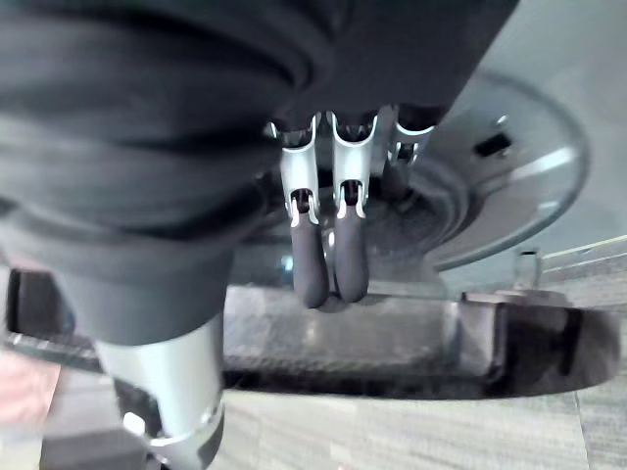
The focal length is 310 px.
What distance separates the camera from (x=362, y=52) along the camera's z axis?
6.5 centimetres

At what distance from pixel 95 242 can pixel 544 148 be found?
11.08 inches

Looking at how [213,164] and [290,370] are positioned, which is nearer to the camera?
[213,164]

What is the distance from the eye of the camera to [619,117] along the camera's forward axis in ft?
0.626

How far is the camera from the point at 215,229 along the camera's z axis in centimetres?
6.3

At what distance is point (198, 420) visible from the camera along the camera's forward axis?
0.082 metres

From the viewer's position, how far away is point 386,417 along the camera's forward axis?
0.659m

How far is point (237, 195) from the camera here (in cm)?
6.5

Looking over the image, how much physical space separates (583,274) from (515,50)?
0.395 m

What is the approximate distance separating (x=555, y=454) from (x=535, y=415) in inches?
2.04

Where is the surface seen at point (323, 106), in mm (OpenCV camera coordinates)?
(6, -37, 80)

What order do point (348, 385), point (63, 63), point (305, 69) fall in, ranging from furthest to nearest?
point (348, 385) → point (305, 69) → point (63, 63)

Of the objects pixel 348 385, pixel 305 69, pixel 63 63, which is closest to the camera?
pixel 63 63

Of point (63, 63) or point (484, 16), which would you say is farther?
point (484, 16)

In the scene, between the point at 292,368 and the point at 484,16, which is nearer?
the point at 484,16

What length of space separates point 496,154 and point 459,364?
0.167 meters

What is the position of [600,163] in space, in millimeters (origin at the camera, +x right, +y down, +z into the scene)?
(225, -65, 229)

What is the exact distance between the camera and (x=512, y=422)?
47.0 centimetres

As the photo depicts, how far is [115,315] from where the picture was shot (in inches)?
2.56

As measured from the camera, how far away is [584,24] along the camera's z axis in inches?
5.82

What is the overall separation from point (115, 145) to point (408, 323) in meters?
0.156

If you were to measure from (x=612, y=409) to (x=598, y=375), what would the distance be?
13.78 inches

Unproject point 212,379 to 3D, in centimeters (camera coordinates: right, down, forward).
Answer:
(-2.3, 3.5, 8.3)
